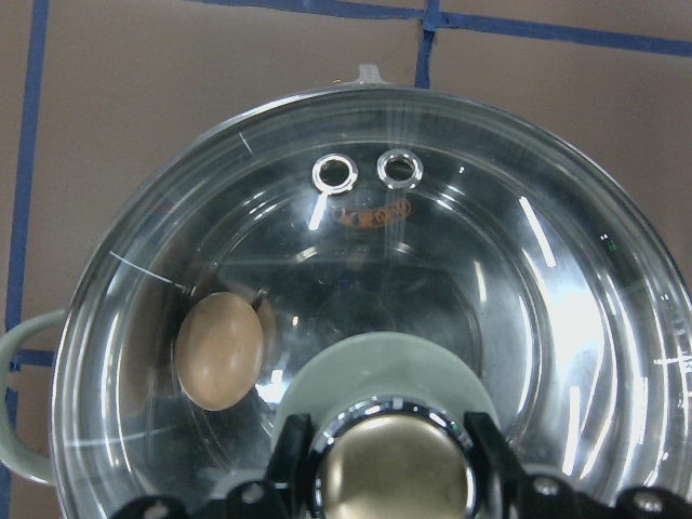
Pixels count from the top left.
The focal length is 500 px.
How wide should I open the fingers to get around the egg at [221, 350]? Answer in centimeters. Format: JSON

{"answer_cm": 4.3}

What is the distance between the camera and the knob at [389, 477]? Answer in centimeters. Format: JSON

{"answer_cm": 12.5}

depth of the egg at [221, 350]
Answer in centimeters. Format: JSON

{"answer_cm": 24.4}

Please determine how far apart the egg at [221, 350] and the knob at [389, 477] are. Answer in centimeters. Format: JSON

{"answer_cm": 13.9}

